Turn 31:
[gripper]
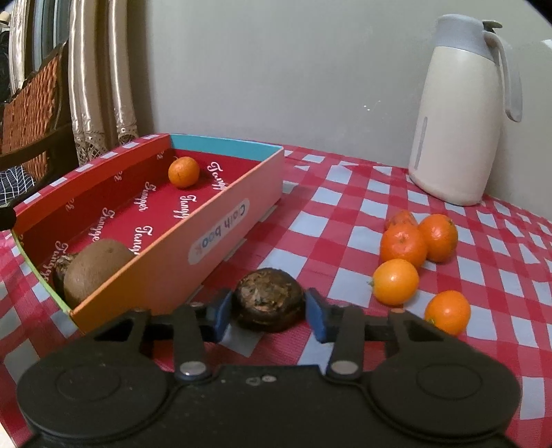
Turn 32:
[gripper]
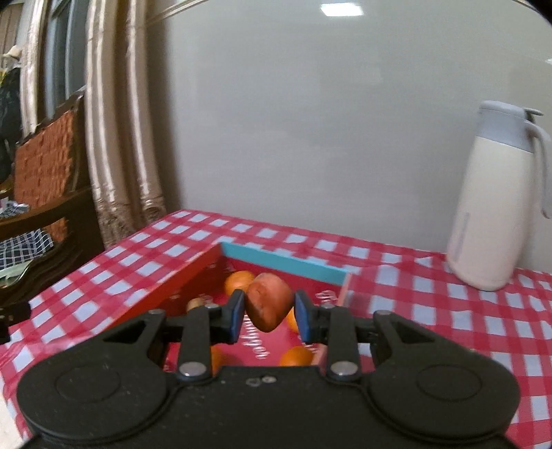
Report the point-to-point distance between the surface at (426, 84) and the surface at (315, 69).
The distance is about 0.196 m.

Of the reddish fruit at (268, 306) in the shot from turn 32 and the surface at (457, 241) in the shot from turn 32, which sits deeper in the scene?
That would be the surface at (457, 241) in the shot from turn 32.

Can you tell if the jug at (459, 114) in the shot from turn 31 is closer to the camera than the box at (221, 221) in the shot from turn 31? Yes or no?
No.

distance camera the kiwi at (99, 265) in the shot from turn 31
Around 0.122 m.

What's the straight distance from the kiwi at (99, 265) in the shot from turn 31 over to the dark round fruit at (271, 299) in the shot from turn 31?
0.101 m or so.

